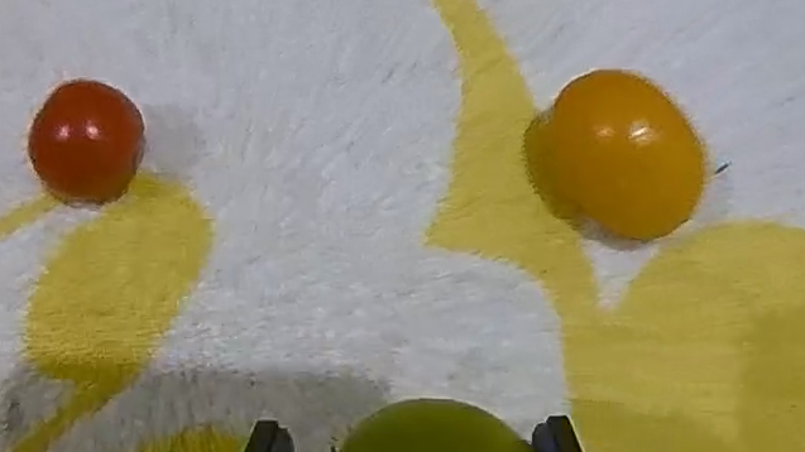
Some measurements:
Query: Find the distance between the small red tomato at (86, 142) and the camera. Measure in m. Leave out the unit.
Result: 0.167
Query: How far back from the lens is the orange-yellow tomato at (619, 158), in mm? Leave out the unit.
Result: 173
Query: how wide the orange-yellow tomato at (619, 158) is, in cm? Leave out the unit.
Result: 4.2
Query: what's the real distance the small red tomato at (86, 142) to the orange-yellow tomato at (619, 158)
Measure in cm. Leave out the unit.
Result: 12.2
